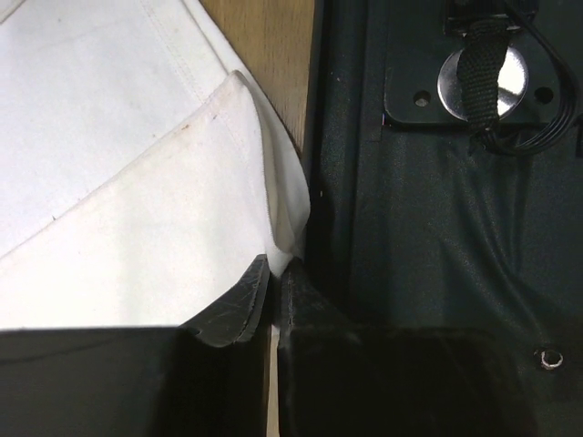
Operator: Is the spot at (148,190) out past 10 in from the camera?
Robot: no
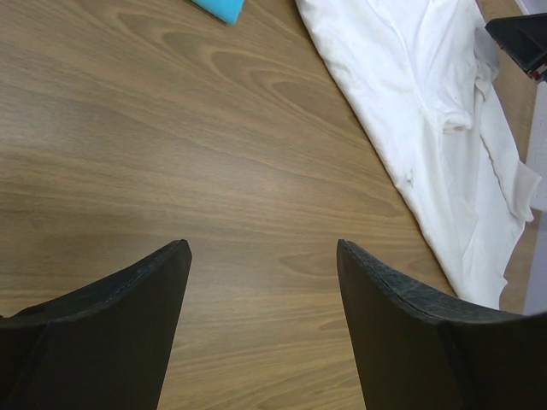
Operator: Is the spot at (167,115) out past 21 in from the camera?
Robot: no
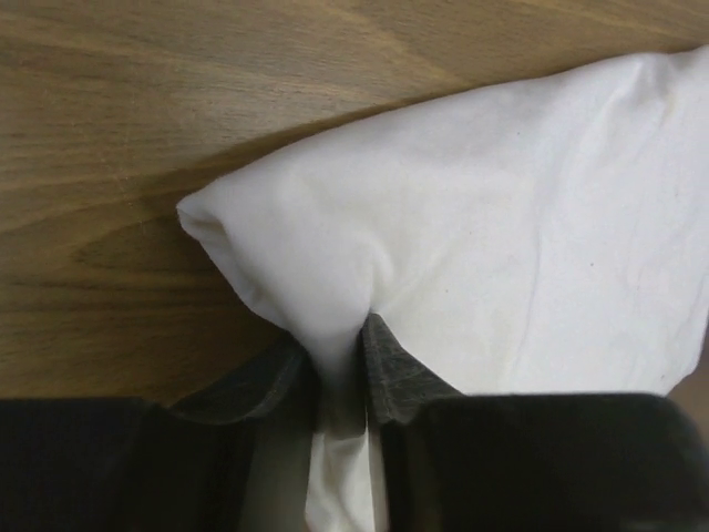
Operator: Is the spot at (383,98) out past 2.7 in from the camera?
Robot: yes
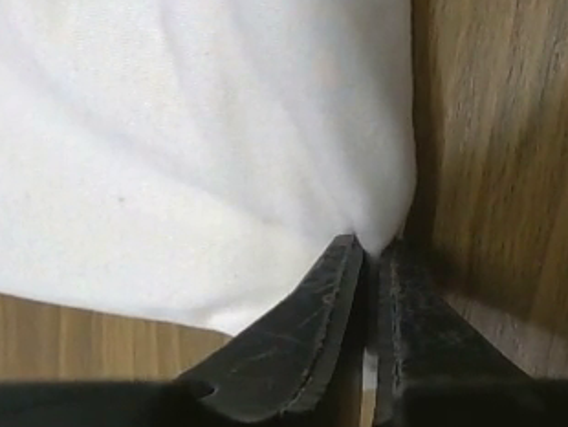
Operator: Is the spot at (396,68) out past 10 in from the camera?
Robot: no
